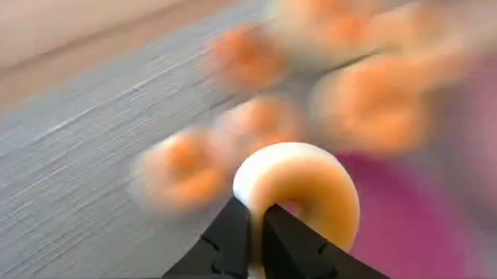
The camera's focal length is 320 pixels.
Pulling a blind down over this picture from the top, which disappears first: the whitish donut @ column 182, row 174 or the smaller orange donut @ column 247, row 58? the smaller orange donut
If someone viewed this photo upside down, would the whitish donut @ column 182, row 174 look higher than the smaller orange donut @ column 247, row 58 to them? yes
